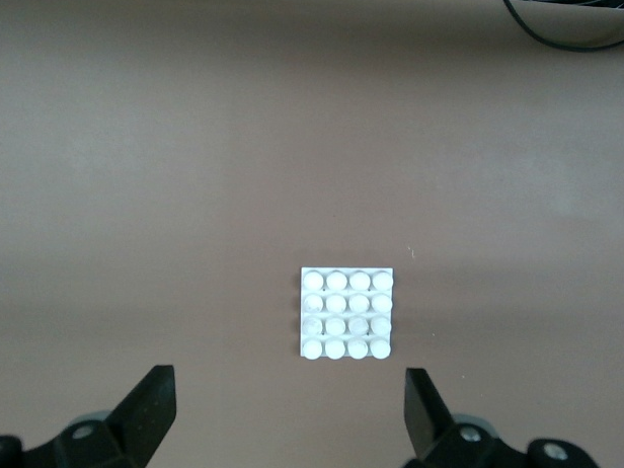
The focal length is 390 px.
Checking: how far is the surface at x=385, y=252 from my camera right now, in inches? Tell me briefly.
From the lens, the surface at x=385, y=252 is about 21.6 in away.

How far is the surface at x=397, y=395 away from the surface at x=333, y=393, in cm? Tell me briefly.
The estimated distance from the surface at x=333, y=393 to the surface at x=397, y=395 is 9.3 cm.

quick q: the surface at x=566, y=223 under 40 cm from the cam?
no

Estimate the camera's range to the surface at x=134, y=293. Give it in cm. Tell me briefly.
The z-distance from the camera to the surface at x=134, y=293 is 53.9 cm.

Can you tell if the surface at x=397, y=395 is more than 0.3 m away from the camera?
yes

